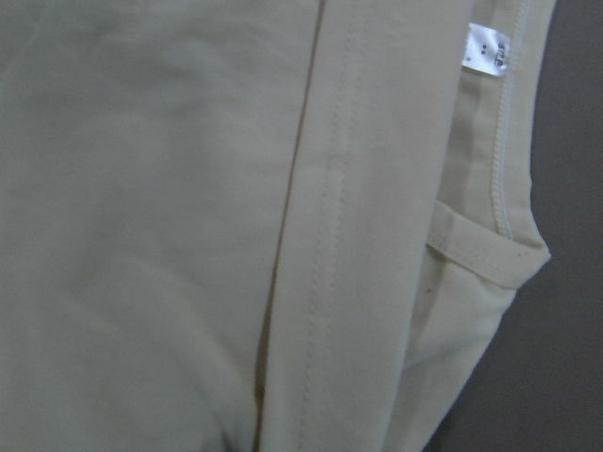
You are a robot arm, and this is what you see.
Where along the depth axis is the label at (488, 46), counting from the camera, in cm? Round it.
approximately 19 centimeters

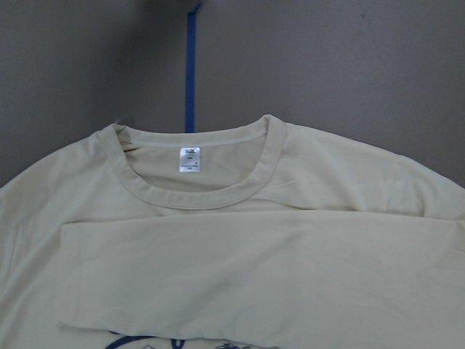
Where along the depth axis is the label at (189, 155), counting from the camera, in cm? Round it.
approximately 35 centimeters

